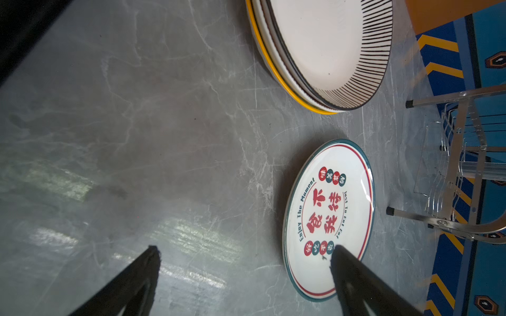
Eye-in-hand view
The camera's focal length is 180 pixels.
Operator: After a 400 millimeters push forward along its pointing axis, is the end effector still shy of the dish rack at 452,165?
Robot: no
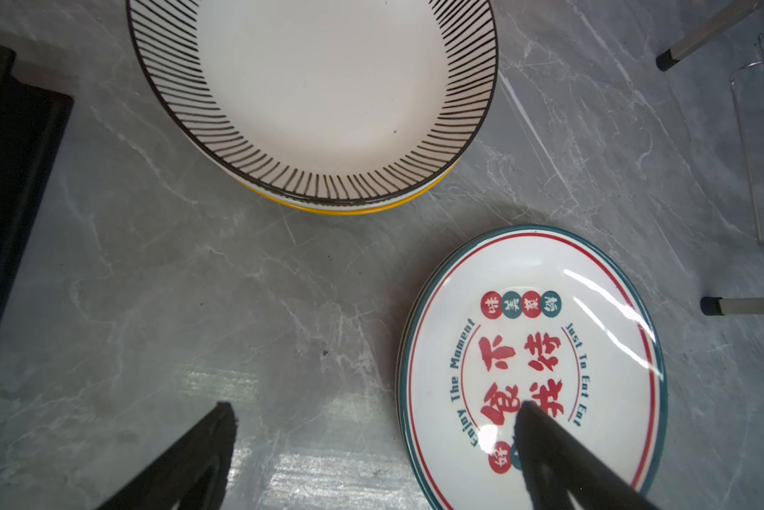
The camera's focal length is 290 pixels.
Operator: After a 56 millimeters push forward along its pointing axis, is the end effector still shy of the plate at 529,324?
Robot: yes
